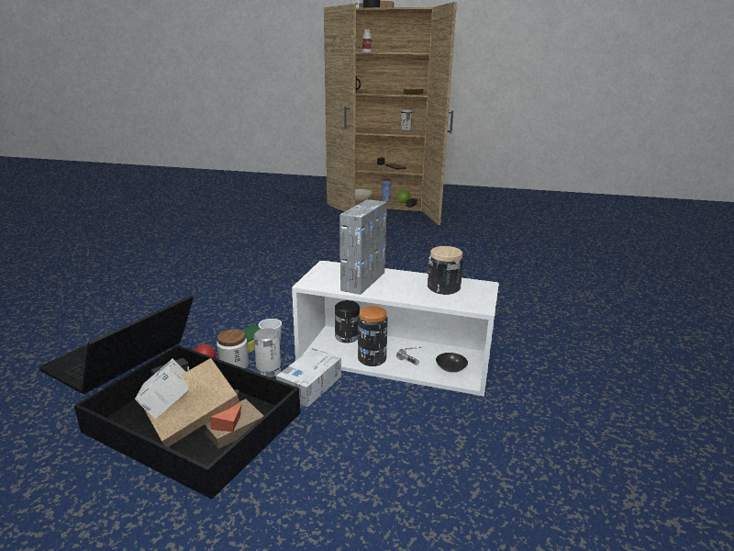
1. If I'm looking through this camera, how far away is the jar at 372,335 in m? Answer in a sentence.
From where the picture was taken, the jar at 372,335 is about 1.36 metres away.
2. farther from camera: the surface at 393,250 or the surface at 358,223? Answer in a sentence.
Of the pair the surface at 393,250 and the surface at 358,223, the one farther out is the surface at 393,250.
3. What's the distance to the box at 312,375 from the camera position in m? Answer in a sentence.
From the viewpoint of this photo, the box at 312,375 is 1.28 metres away.
4. Tell me how far into the scene the surface at 630,294 sits, measured from the camera. I need it in m. Answer in a sentence.
Looking through the camera, the surface at 630,294 is about 1.90 metres away.
5. So how far away from us is the surface at 361,287 in this picture in m? Answer in a sentence.
From the lens, the surface at 361,287 is about 1.31 metres away.
